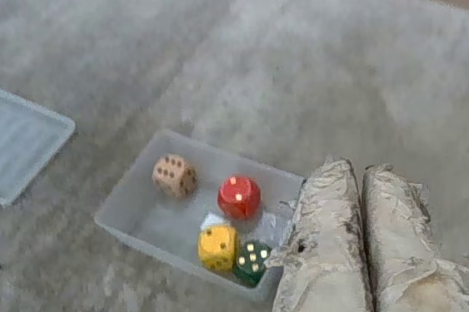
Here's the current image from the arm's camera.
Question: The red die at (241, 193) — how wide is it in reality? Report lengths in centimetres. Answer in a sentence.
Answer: The red die at (241, 193) measures 6.1 cm across.

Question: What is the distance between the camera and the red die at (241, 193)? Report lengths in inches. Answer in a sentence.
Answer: The red die at (241, 193) is at a depth of 30.7 in.

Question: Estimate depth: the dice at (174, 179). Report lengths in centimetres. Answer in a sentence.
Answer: The estimated depth of the dice at (174, 179) from the camera is 80.8 cm.

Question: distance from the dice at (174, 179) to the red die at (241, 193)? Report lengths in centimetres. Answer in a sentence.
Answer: The segment joining the dice at (174, 179) and the red die at (241, 193) has a length of 11.0 cm.

